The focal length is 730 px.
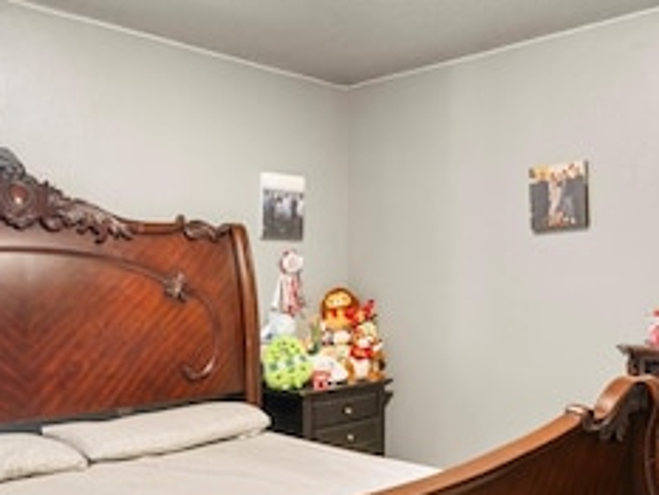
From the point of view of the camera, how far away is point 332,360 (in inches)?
157

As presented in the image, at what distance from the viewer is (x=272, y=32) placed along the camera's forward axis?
3696mm

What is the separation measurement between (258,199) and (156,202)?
0.59 meters

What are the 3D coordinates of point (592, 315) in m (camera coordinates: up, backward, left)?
(-0.32, -3.29, -1.27)

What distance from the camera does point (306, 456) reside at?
2844mm

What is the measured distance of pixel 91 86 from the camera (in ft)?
11.9

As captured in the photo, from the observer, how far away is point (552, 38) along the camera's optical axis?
139 inches

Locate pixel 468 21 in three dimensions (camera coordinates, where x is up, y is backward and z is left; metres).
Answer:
(1.07, -3.42, -0.68)

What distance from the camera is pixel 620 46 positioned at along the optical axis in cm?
323

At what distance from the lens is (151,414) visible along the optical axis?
3.34 meters

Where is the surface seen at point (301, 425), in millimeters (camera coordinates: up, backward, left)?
(-902, -3733, 108)

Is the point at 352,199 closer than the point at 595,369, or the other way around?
the point at 595,369

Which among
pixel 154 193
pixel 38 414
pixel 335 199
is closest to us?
pixel 38 414

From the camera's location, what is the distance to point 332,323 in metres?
4.28

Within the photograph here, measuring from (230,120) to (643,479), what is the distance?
2871mm

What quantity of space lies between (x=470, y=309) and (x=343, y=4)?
168 centimetres

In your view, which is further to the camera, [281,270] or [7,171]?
[281,270]

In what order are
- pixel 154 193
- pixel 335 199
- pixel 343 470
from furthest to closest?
pixel 335 199, pixel 154 193, pixel 343 470

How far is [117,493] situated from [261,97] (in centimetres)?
241

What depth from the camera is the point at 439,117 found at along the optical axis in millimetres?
4069

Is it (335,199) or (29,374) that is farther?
(335,199)

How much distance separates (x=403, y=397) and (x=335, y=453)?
1415 mm

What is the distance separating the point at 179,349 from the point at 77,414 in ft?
1.62
